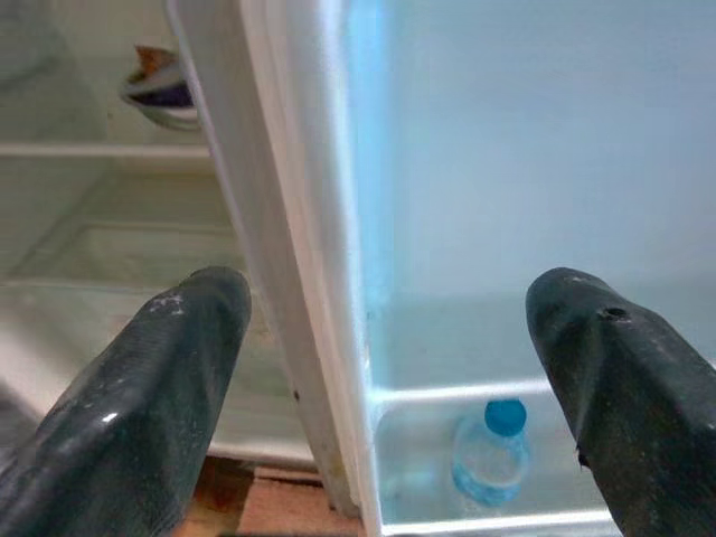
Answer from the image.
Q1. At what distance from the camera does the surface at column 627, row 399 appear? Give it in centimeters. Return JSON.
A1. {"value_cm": 6.8}

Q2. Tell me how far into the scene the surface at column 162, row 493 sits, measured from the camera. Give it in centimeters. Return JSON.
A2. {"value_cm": 6.5}

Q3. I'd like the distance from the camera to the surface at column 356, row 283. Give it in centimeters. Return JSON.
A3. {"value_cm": 21.3}

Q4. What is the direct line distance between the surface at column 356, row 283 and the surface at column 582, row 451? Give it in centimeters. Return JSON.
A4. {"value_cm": 14.1}

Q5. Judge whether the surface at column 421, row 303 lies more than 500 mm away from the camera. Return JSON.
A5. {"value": false}

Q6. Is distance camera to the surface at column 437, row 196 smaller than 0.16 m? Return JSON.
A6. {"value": false}

